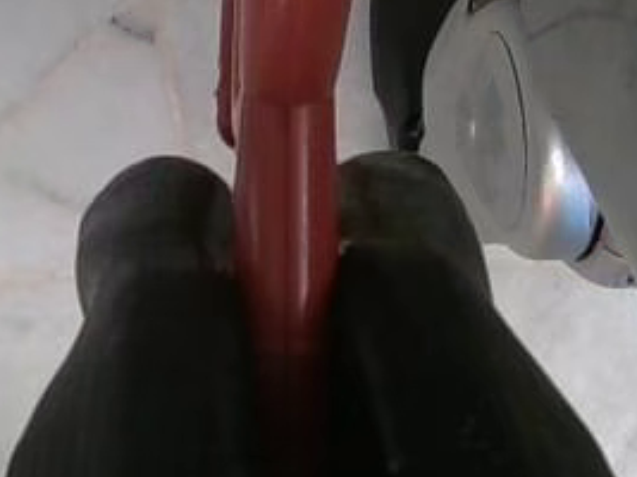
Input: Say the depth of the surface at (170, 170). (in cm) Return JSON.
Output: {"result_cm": 8.9}
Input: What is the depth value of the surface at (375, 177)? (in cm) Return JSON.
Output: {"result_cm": 8.7}
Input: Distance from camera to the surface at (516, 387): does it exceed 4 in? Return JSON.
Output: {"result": false}
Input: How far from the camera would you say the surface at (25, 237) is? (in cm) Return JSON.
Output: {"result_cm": 63.0}
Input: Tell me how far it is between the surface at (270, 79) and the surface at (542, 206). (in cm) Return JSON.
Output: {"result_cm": 21.1}
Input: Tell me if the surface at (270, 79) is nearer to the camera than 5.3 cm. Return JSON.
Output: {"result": false}
